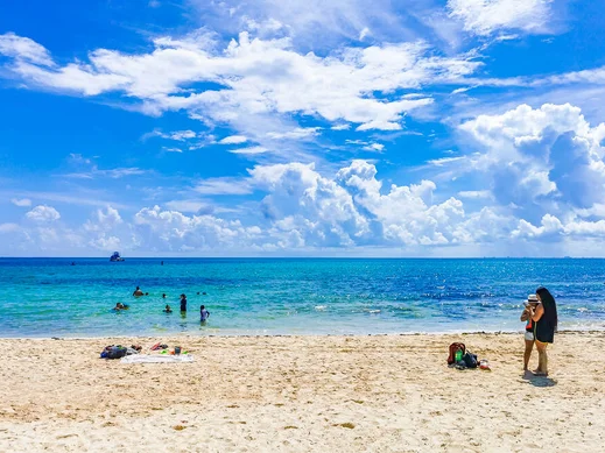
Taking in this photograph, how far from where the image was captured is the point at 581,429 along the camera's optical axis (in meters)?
9.03

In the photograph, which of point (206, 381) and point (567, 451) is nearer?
point (567, 451)

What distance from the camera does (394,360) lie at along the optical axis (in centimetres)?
1545

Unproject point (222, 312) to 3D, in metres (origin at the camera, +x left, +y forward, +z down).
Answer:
(5.50, 33.20, 5.91)

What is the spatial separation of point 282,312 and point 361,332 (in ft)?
33.1

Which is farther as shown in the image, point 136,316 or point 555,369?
point 136,316

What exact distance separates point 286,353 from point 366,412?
276 inches

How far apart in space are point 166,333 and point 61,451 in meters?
16.0

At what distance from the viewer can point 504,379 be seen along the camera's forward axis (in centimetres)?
1293

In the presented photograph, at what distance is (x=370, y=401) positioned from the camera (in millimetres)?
10933

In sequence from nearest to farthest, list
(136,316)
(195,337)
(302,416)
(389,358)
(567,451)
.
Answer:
(567,451) → (302,416) → (389,358) → (195,337) → (136,316)

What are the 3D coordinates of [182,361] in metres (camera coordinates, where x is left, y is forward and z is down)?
(3.77, 15.22, 4.25)

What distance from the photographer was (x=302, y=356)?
1617cm

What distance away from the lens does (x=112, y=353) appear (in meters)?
15.7

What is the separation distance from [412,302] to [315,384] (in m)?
30.9

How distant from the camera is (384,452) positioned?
808cm

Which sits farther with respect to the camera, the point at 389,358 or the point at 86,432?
the point at 389,358

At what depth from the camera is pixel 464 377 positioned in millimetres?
13043

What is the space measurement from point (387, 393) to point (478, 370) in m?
3.66

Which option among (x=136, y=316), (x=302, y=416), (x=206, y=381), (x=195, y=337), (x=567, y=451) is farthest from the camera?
(x=136, y=316)

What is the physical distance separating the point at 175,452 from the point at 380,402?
15.6ft

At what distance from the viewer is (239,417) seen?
9.84 m

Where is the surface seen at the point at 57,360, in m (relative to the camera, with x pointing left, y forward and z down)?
(7.79, 15.42, 4.27)
